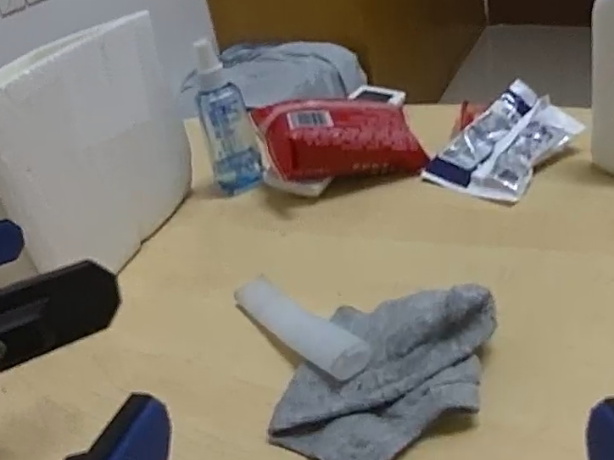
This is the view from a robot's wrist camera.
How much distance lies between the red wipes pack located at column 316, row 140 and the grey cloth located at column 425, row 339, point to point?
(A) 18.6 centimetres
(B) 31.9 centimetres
A

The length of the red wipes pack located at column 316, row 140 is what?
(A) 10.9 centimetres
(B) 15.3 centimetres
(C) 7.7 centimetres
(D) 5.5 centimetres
A

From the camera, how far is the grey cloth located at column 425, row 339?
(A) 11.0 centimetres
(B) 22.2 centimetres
B

